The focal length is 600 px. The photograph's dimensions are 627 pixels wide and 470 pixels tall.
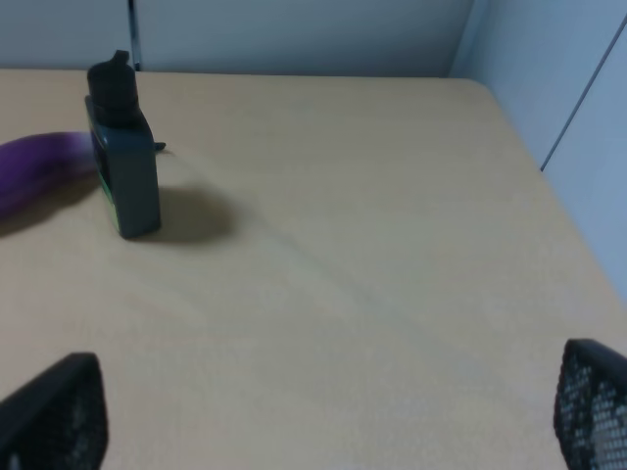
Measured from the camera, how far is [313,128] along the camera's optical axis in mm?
624

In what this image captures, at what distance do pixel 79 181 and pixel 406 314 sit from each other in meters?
0.301

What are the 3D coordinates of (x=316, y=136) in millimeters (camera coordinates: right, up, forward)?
(1, 103, 615)

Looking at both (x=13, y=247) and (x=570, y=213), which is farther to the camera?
(x=570, y=213)

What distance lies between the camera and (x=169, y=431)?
387 mm

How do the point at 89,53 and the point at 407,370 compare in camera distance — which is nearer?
the point at 407,370

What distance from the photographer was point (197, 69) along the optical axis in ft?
2.327

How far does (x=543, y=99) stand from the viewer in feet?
2.035

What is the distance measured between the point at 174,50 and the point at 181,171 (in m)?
0.212

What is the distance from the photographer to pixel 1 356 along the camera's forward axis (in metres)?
0.406

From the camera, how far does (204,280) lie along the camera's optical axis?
1.544 ft

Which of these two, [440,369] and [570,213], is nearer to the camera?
[440,369]

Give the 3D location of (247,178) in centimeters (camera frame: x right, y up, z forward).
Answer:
(-6.4, 5.4, 55.7)

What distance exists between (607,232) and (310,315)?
28.0cm

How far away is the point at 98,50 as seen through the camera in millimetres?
674

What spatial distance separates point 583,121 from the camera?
22.05 inches

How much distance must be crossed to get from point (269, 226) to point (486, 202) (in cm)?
21.5

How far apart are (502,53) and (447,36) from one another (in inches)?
3.29

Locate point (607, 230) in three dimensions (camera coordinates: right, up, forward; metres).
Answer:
(0.258, 0.005, 0.533)

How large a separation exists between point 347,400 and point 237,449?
0.082 m

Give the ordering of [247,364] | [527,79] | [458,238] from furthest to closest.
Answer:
[527,79] > [458,238] > [247,364]

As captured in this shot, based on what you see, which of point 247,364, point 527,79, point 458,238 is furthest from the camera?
point 527,79

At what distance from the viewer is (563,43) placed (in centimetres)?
58.3
